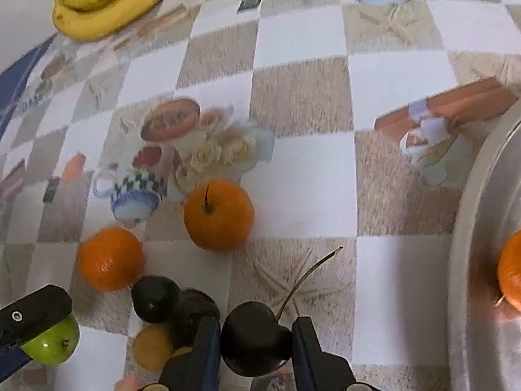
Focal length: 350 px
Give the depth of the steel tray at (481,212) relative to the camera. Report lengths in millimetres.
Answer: 118 mm.
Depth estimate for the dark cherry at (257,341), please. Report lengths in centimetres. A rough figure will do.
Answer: 12 cm.
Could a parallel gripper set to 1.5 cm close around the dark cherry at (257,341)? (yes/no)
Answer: No.
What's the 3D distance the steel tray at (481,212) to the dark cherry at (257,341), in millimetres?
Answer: 102 mm.
